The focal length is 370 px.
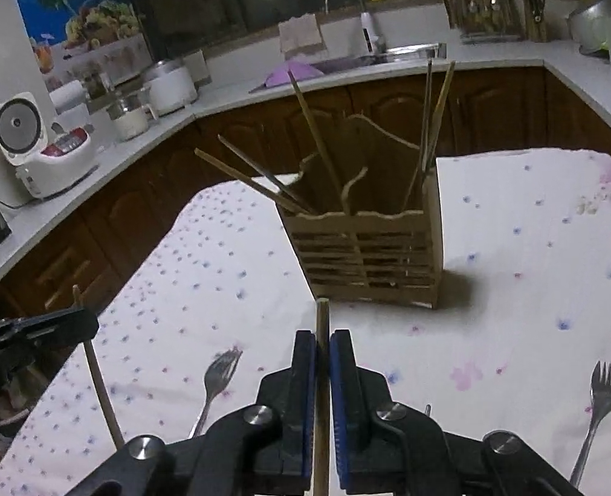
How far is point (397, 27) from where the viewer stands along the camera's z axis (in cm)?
148.4

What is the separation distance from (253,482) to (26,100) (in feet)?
5.59

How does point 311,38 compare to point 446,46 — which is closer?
point 446,46

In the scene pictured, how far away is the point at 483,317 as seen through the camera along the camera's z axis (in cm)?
33.0

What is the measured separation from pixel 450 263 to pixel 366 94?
101.8cm

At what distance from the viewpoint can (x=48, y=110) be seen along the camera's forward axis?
1.35 meters

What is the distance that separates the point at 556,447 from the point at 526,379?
0.07 meters

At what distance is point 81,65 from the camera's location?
5.325ft

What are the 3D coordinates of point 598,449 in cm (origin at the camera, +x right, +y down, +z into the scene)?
(21.9, 15.3, 18.4)

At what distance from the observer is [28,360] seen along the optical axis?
0.14 metres

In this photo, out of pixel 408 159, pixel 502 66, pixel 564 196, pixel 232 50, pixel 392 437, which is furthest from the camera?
pixel 232 50

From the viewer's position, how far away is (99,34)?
1691 mm

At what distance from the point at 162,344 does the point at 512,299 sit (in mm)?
406

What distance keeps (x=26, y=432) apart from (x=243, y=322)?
35.7 centimetres

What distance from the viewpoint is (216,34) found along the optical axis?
196.5cm

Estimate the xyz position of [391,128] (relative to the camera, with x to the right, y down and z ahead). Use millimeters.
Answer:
(313, -436, 1294)

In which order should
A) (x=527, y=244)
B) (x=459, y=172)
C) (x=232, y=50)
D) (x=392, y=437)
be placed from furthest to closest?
(x=232, y=50) > (x=459, y=172) > (x=527, y=244) > (x=392, y=437)

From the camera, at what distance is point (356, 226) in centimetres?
33.6

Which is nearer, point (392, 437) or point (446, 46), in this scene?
point (392, 437)

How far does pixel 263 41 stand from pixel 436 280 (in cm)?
185.8

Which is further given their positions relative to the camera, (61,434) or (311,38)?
(311,38)

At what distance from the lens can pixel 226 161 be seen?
1.64m

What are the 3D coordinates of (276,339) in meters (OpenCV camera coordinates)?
(-0.031, 0.098, 0.392)
